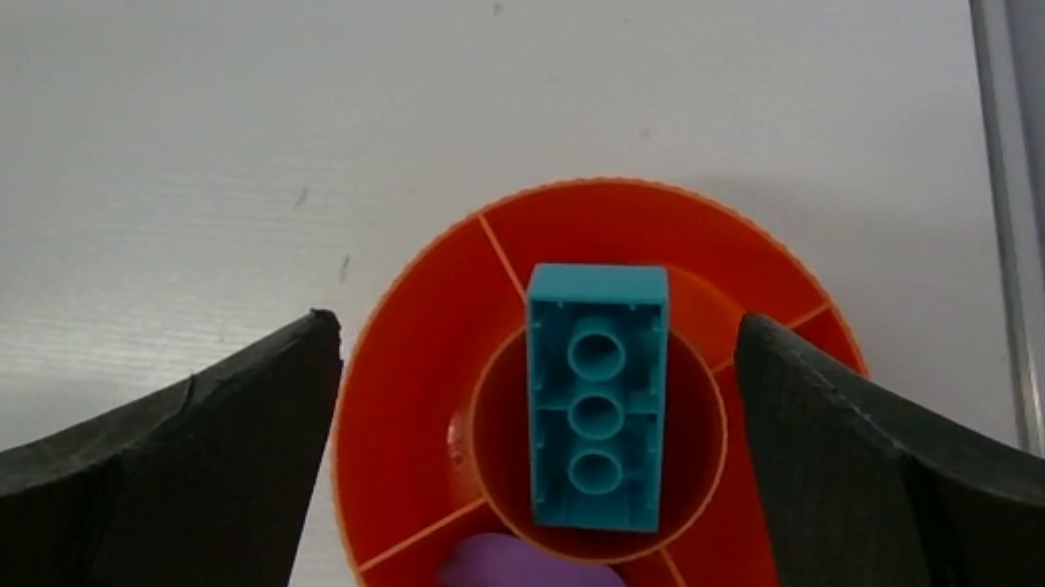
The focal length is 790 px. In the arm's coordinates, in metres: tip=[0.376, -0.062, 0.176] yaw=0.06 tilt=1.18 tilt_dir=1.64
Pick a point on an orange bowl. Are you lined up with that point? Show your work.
Orange bowl: pixel (396, 431)
Where the gripper would land if lowered vertically: (545, 357)
Error right in the picture ≈ -0.050 m
Error up in the picture ≈ -0.013 m
Picture right, in the arm's axes = (cos(yaw), sin(yaw)) = (cos(0.06), sin(0.06)) = (0.998, 0.060)
Picture up, in the arm's axes = (-sin(yaw), cos(yaw)) = (-0.060, 0.998)
Move = error right × picture right + error up × picture up = -0.050 × (0.998, 0.060) + (-0.013) × (-0.060, 0.998) = (-0.049, -0.016) m
New position = tip + move = (0.376, -0.062) + (-0.049, -0.016) = (0.327, -0.078) m
Length of the move = √((-0.049)² + (-0.016)²) = 0.052 m
Lined up (within 0.02 m)? 0.052 ≥ 0.02, so no
